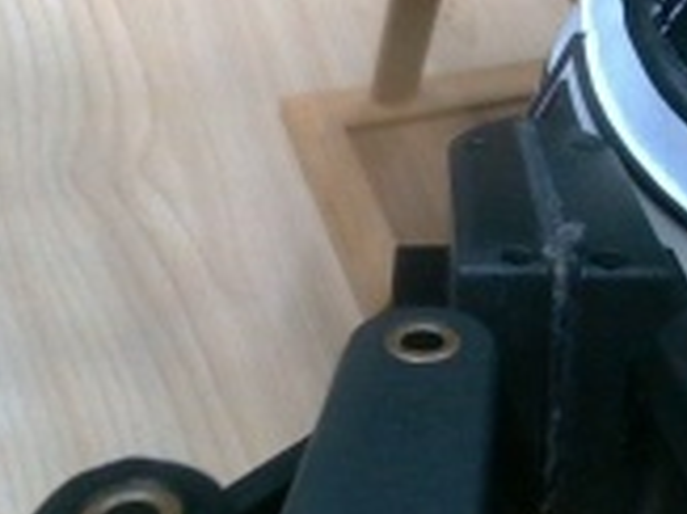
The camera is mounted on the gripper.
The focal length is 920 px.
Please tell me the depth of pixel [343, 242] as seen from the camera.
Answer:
33.4 cm.
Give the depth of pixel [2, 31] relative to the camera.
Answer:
38.1 cm.
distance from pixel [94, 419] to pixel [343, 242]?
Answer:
10.1 cm.
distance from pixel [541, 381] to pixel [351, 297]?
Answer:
25.1 cm.
